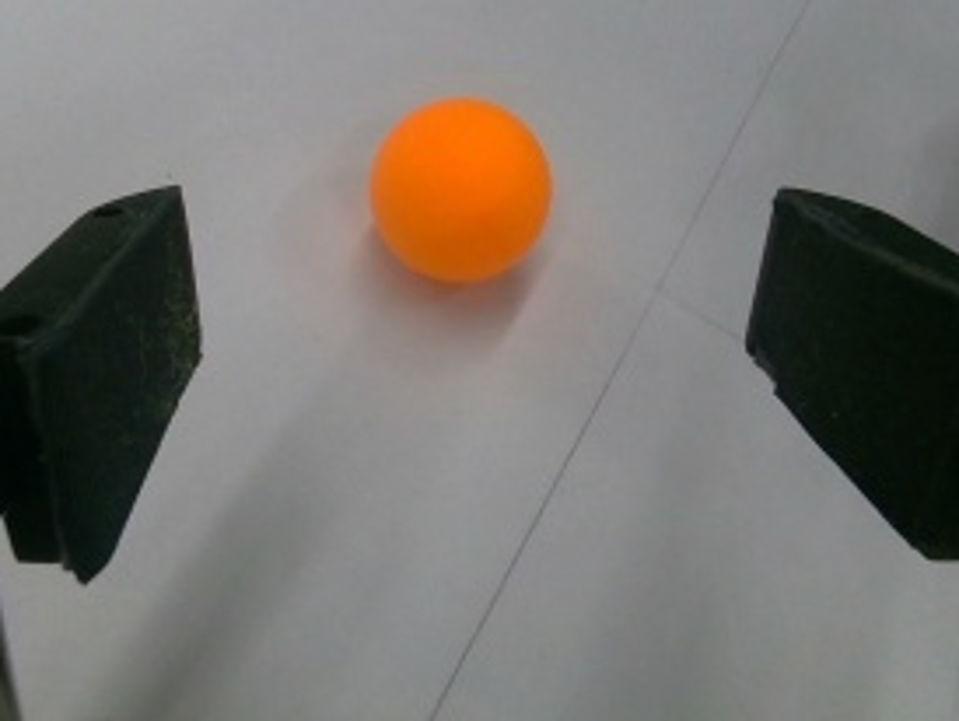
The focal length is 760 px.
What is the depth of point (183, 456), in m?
0.147
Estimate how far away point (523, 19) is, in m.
0.242
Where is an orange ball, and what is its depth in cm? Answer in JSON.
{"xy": [460, 180], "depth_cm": 15.2}
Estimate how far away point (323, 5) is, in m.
0.225
